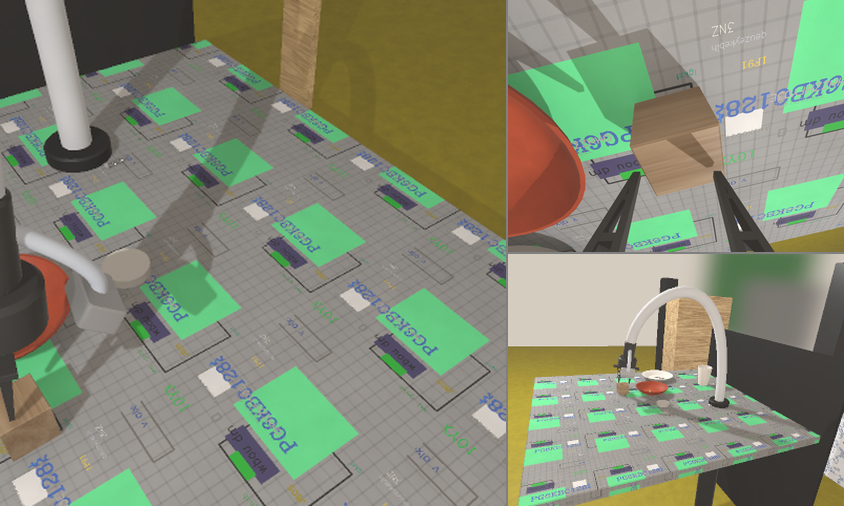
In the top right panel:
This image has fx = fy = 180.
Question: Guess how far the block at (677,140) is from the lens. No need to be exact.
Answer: I'd estimate 9cm.

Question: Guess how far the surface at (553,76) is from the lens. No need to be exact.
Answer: I'd estimate 10cm.

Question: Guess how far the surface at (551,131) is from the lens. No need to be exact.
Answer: I'd estimate 11cm.

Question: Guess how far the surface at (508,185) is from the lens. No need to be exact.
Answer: I'd estimate 14cm.

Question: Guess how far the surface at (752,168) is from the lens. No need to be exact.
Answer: I'd estimate 18cm.

